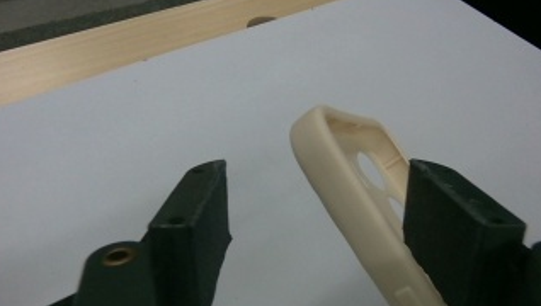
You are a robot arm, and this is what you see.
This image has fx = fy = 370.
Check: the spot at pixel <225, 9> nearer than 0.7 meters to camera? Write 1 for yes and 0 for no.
1
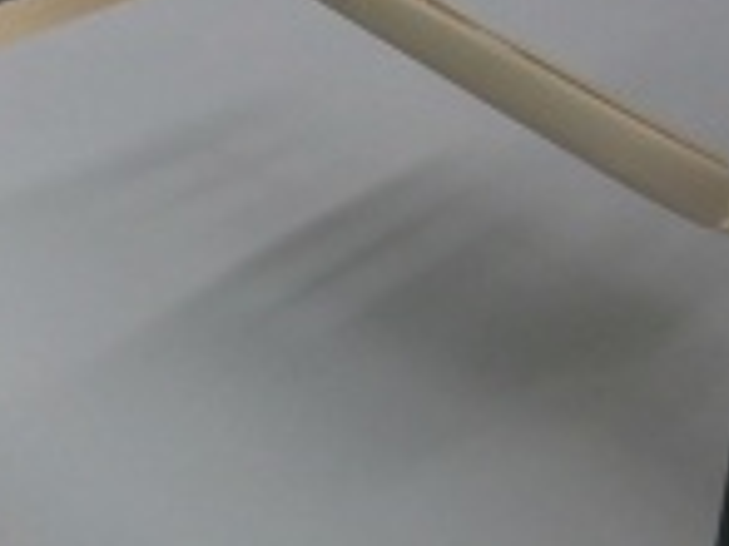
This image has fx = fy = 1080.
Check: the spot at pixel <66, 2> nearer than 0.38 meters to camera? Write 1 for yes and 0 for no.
0
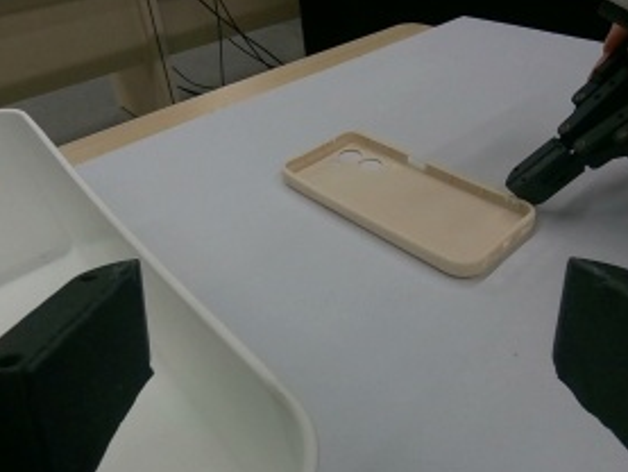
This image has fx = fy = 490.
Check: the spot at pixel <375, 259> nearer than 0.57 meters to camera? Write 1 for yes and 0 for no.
1
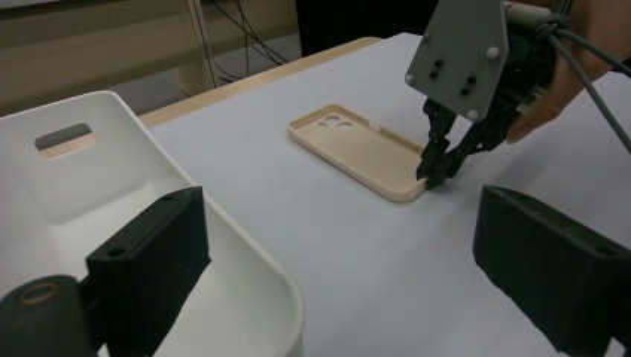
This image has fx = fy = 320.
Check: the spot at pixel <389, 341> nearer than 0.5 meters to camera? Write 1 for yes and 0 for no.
1
